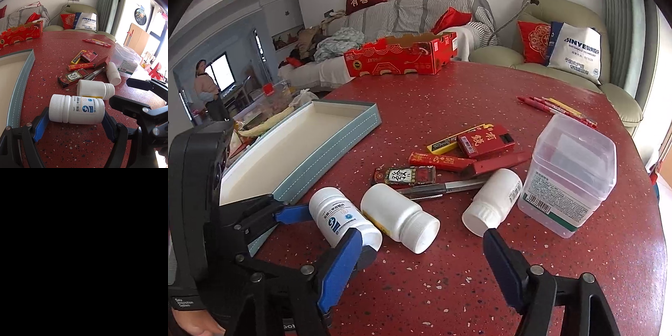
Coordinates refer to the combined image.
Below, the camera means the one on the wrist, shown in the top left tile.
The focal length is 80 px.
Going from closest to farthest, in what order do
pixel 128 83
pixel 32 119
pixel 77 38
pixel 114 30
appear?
pixel 32 119, pixel 128 83, pixel 77 38, pixel 114 30

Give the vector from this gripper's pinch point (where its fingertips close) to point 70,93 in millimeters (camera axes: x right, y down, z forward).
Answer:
(-9, -25, 19)

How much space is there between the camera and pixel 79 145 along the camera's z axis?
3.48 inches

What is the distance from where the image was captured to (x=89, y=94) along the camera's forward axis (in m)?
0.121

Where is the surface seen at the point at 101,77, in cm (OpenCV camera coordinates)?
(4.2, -1.5, 19.4)

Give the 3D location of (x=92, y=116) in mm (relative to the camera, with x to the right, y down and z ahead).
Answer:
(10, 39, 90)

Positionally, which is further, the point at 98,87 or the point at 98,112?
the point at 98,87

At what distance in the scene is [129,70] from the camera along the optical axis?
0.654ft

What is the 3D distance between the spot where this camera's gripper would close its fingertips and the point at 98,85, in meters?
0.057

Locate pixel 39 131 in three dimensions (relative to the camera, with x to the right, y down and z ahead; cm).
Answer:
(-4.6, 5.0, 6.3)

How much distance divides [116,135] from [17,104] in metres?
0.142

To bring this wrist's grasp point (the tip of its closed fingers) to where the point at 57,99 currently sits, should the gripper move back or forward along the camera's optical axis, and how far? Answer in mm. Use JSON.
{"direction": "back", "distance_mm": 36}

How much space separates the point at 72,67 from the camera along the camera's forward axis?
179mm

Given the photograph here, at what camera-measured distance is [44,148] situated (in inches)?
2.85

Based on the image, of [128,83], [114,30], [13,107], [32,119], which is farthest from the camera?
[114,30]

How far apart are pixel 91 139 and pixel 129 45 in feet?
6.654

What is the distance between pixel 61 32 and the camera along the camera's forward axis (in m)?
0.434

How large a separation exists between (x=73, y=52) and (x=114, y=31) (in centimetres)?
137.2

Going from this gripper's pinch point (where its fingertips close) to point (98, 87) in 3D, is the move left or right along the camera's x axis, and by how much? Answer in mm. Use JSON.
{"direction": "right", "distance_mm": 39}

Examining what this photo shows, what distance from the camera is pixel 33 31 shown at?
279 mm

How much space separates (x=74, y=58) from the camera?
0.692 ft

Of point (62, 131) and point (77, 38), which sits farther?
point (77, 38)

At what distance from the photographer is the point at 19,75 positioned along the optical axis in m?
0.104

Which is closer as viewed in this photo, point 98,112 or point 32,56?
point 98,112

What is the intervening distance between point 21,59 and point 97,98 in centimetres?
22.4

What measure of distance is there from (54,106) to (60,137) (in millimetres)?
51

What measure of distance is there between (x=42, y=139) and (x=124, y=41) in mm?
2055
